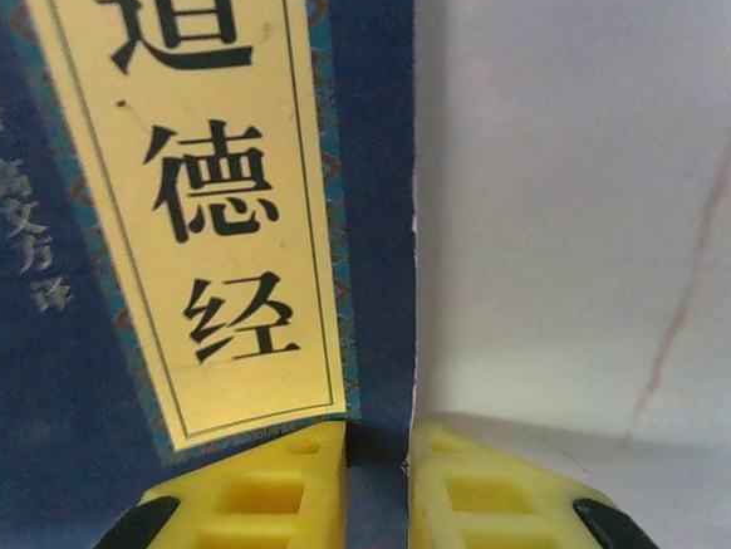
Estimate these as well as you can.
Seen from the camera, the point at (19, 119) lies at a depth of 6.0 cm.
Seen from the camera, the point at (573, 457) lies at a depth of 8.8 cm.
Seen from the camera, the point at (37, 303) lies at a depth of 7.2 cm.
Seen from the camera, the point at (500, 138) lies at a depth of 6.7 cm.
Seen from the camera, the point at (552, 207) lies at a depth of 6.9 cm.
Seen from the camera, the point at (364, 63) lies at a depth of 6.0 cm.
